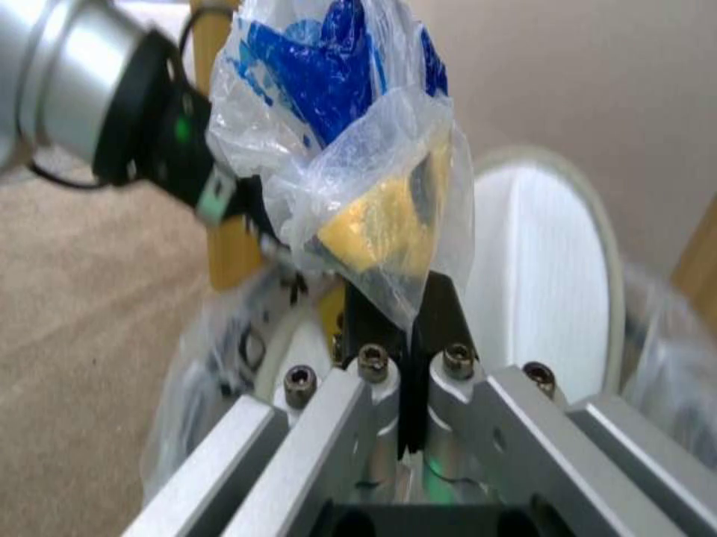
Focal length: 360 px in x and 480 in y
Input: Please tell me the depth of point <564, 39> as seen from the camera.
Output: 79.8 centimetres
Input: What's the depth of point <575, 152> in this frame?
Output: 84.1 centimetres
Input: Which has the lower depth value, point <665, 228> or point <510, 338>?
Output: Point <510, 338>
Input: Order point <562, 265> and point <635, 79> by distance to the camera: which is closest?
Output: Point <562, 265>
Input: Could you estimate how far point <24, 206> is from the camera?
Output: 80.6 centimetres
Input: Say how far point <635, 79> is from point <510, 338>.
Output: 81.3 centimetres
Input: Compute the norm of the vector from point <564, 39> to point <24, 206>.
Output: 124.1 centimetres
